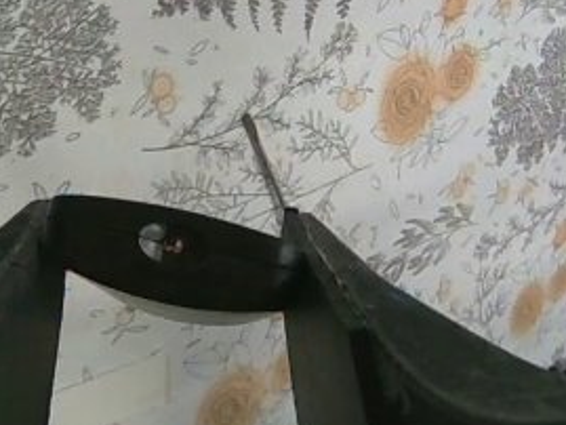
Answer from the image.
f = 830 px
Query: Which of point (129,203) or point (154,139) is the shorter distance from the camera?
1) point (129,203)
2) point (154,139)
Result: 1
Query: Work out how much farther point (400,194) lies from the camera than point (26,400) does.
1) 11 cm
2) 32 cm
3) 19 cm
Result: 2
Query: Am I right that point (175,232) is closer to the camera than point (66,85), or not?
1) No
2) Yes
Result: 2
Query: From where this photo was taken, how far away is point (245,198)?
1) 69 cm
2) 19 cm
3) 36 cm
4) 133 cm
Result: 3
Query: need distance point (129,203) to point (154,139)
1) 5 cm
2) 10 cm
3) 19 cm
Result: 3
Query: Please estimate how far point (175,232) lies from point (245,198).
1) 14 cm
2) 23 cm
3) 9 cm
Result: 2
